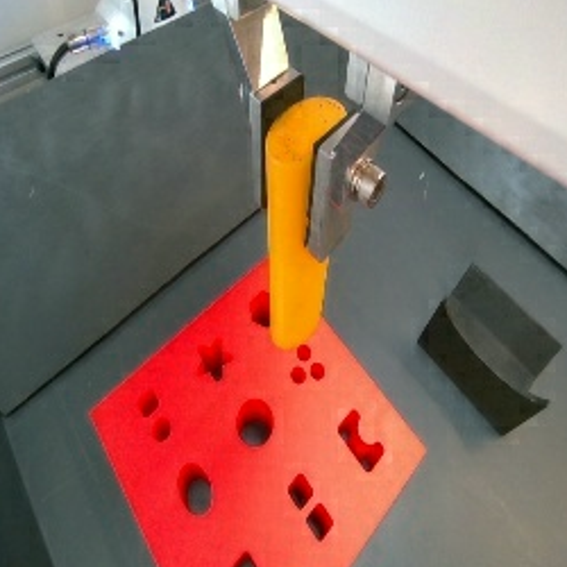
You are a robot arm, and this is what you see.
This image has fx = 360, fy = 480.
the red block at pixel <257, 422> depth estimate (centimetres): 37.3
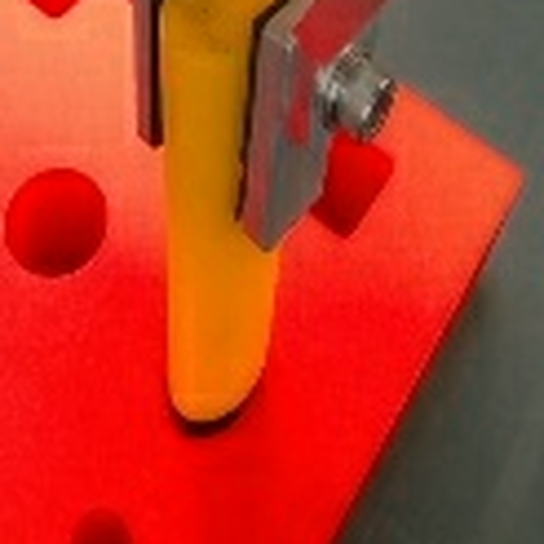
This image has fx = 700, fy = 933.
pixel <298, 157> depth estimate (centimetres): 13.3
